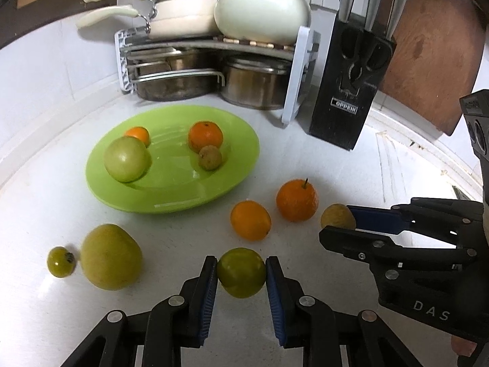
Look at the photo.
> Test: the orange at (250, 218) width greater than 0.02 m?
yes
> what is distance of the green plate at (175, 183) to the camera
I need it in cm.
21.3
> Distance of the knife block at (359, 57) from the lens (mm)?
187
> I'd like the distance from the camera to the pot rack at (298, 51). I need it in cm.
20.8
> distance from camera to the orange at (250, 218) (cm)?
16.8
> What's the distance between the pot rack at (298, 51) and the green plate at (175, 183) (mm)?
231
